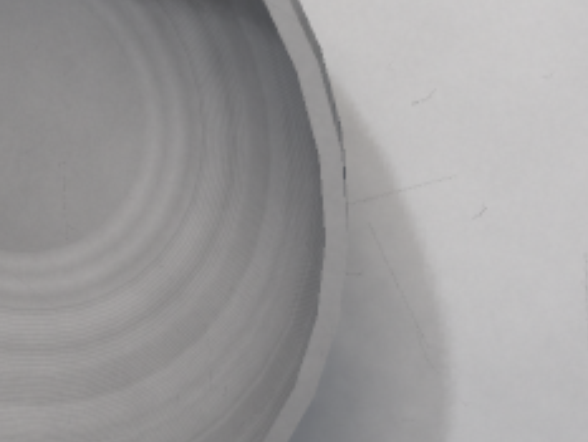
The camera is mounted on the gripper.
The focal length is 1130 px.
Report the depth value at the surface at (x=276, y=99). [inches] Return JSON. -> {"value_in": 7.1}
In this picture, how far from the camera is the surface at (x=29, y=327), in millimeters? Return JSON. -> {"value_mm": 219}
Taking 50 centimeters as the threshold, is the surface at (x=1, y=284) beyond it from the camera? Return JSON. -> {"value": false}
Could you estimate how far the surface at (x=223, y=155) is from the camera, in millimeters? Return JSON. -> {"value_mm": 197}
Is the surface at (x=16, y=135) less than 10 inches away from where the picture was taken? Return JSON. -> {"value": true}
